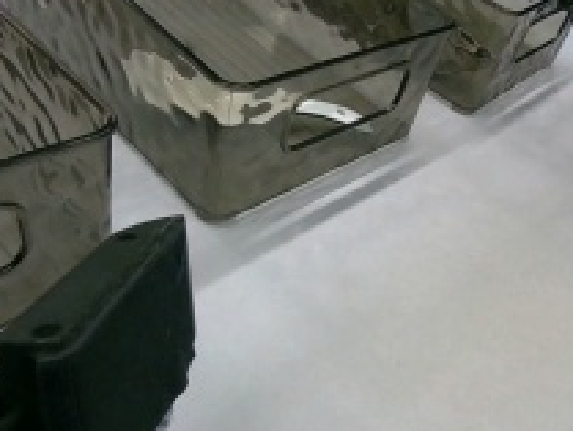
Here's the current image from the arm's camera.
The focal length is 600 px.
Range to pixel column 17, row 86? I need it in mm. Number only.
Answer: 253
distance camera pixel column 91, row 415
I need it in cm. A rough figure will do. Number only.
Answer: 7
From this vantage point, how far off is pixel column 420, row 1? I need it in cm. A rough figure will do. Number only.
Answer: 32
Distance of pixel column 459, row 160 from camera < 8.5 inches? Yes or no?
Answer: no
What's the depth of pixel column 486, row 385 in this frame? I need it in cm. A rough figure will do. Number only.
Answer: 24
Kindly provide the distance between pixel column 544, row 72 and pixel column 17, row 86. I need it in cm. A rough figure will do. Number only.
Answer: 38
